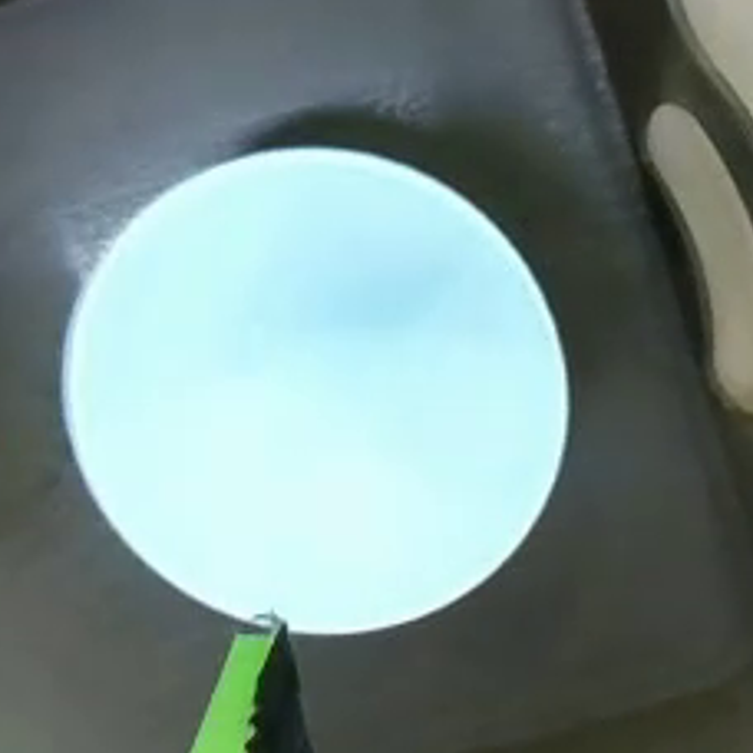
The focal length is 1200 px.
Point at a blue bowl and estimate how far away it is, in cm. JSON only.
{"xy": [315, 391], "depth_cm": 27.3}
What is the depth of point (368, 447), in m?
0.276
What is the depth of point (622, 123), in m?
0.306
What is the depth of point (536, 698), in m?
0.347
